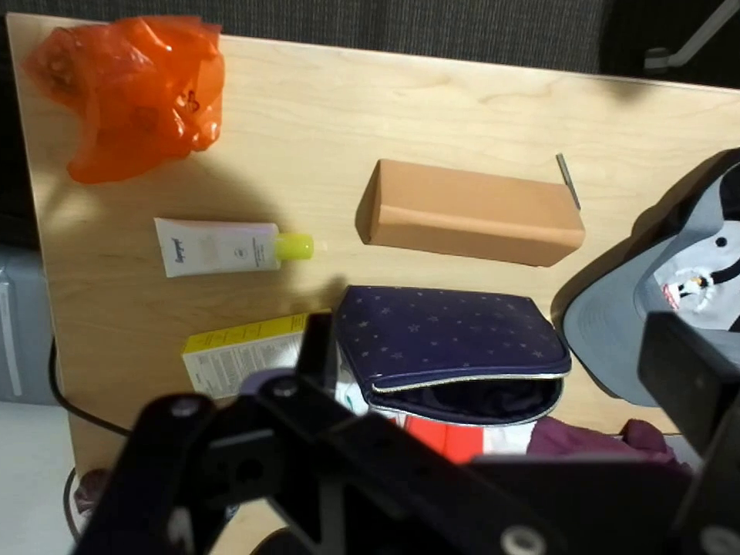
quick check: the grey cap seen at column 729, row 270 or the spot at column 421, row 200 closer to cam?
the spot at column 421, row 200
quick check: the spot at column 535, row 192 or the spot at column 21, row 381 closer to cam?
the spot at column 535, row 192
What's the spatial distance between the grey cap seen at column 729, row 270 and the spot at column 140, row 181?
around 20.4in
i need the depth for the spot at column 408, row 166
around 17.9in
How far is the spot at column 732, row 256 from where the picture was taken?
around 19.8in
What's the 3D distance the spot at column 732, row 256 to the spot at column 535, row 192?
around 8.1in
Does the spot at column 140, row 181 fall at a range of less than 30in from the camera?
yes
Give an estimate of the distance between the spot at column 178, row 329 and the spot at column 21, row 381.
around 34.1in
